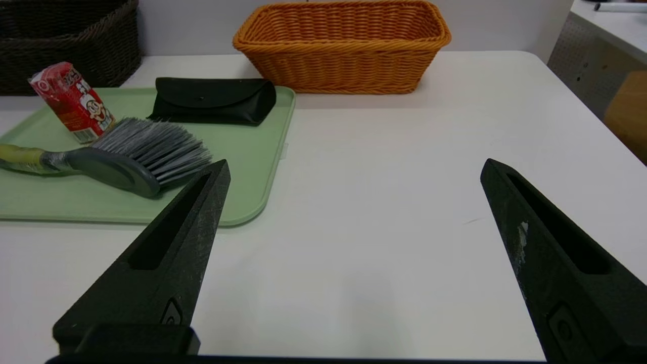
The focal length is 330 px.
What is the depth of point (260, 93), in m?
0.44
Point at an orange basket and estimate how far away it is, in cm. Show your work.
Location: (344, 48)
Endpoints: (234, 47), (443, 47)
Size in the image = 443 − 234 = 209 px
Real size ≈ 26.5 cm
Depth = focal length × real size / size in the image = 330 × 26.5 / 209 = 41.8 cm
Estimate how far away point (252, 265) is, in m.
0.28
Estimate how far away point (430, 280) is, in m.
0.26
